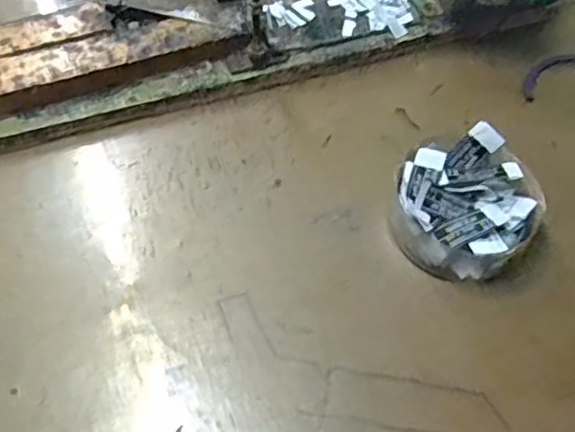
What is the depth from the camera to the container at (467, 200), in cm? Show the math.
Opposite edges: (402, 252), (520, 160)
True span across the line of sight ≈ 10.4 cm
Apparent span = √((520 − 402)² + (252 − 160)²) = 150 px
Focal length ≈ 640 px
Depth = focal length × true span / apparent span = 640 × 10.4 / 150 = 44.4 cm
